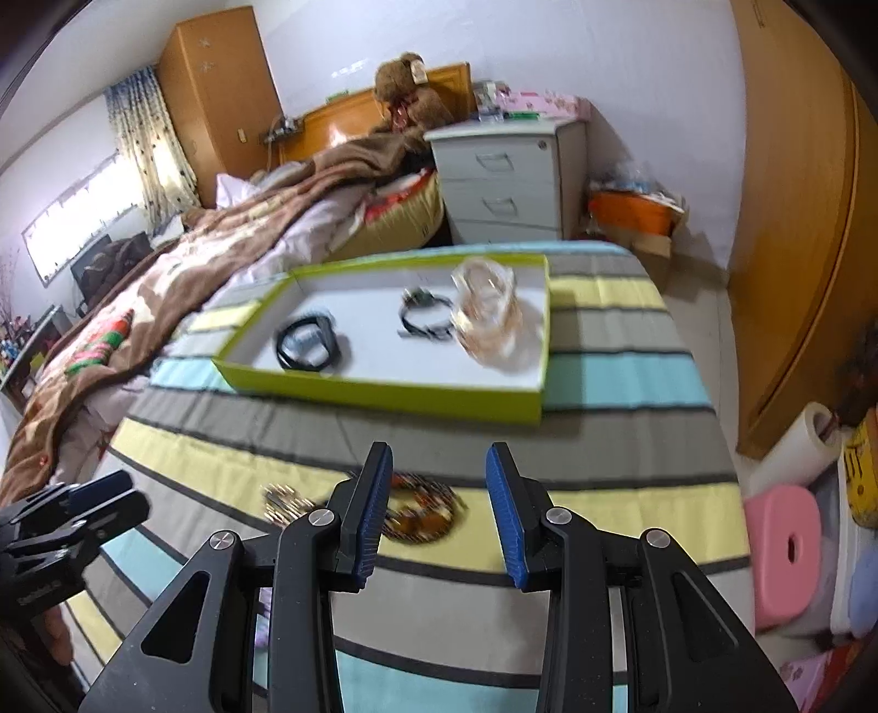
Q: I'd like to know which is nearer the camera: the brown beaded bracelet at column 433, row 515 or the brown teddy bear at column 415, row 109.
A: The brown beaded bracelet
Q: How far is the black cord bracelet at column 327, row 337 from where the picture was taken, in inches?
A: About 10.3 inches
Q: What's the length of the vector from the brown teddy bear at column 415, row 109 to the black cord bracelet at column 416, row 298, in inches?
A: About 39.8 inches
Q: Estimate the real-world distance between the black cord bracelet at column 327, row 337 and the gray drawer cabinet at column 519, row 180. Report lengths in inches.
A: About 32.0 inches
